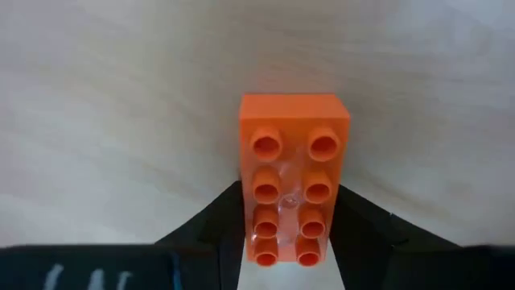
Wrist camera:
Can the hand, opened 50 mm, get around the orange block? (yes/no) Yes.
